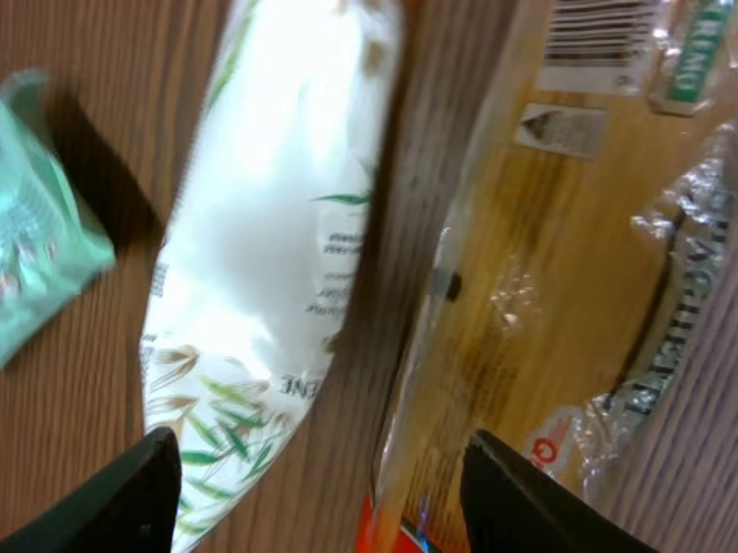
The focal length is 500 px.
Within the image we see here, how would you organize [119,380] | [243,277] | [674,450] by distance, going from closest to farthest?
[243,277] < [674,450] < [119,380]

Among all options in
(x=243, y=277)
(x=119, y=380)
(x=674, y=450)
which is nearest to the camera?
(x=243, y=277)

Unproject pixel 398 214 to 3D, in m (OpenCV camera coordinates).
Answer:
(0.010, -0.023, 0.184)

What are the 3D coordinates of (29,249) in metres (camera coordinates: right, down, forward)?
(-0.135, -0.011, 0.184)

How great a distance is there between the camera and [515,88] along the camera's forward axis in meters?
0.17

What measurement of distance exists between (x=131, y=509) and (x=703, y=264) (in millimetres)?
178

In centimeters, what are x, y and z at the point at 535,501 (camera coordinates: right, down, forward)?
(2.2, 3.0, 6.8)

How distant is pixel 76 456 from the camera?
227 millimetres

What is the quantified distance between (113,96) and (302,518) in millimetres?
195

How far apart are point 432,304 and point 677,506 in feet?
0.37

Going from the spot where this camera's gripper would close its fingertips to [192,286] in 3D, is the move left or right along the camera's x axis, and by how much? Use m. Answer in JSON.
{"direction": "left", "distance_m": 0.048}

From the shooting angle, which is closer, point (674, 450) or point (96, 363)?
point (674, 450)

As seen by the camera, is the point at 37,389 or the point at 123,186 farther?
the point at 37,389

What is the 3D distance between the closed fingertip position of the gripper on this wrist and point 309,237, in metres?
0.08

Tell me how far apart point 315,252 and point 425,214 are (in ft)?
0.16

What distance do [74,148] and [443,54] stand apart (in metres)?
0.15

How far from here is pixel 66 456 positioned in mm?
228

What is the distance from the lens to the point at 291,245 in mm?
155

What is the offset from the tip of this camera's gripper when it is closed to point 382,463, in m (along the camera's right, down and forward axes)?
(0.015, 0.041, 0.109)

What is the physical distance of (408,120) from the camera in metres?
0.18

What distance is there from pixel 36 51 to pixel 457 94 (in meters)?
0.17

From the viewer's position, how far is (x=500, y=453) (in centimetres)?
8.3

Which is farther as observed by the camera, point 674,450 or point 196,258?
point 674,450

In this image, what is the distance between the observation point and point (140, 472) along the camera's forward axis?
0.239ft

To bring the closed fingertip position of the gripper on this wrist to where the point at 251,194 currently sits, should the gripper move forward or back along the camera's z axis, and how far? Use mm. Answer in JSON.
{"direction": "forward", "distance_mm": 59}

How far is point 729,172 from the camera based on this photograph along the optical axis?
0.542 ft

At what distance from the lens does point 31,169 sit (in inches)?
6.64
